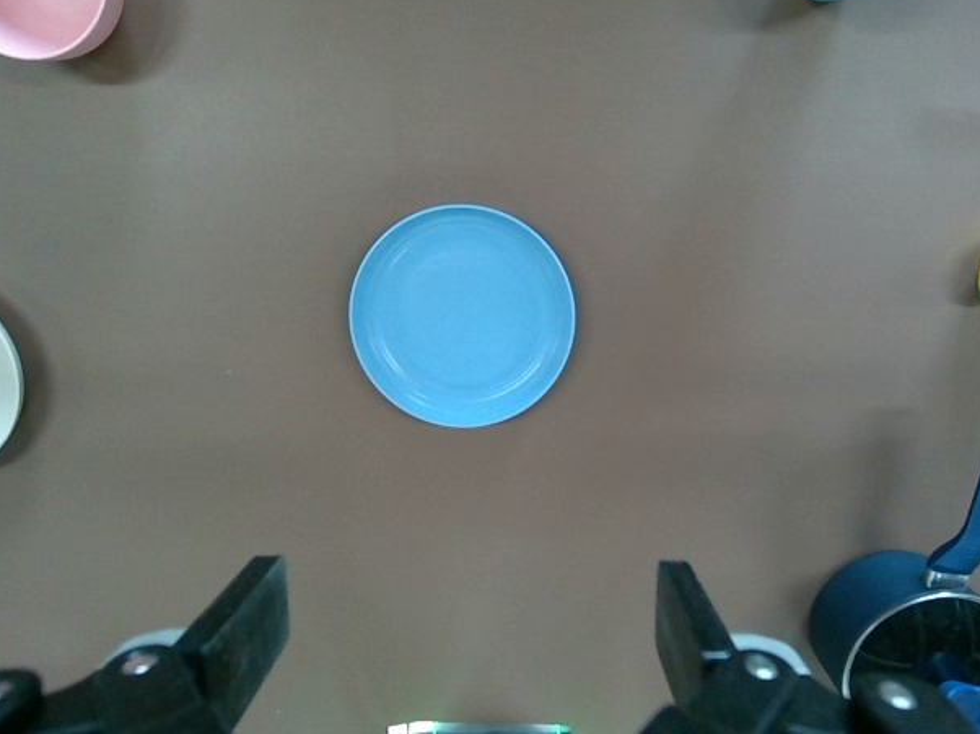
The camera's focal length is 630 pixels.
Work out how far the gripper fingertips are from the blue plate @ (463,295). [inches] 16.4 in.
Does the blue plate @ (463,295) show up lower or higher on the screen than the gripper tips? Higher.
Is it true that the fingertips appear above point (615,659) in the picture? Yes.
